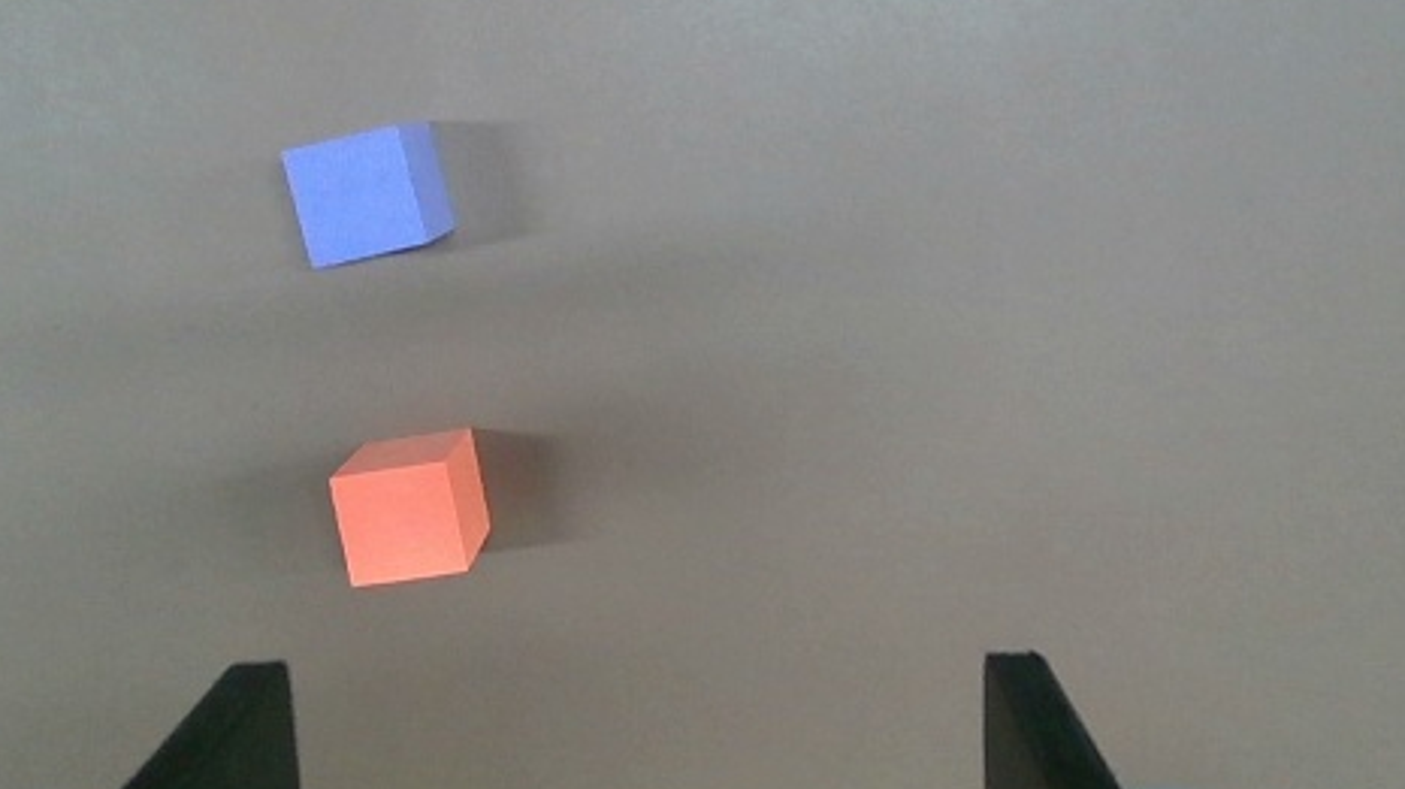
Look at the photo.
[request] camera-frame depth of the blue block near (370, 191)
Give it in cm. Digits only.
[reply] 57.2
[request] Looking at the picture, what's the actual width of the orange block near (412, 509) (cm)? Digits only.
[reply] 7.8
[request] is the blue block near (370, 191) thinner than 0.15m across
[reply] Yes
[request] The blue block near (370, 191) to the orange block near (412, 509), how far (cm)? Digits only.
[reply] 16.7
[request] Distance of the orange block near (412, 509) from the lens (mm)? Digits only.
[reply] 606
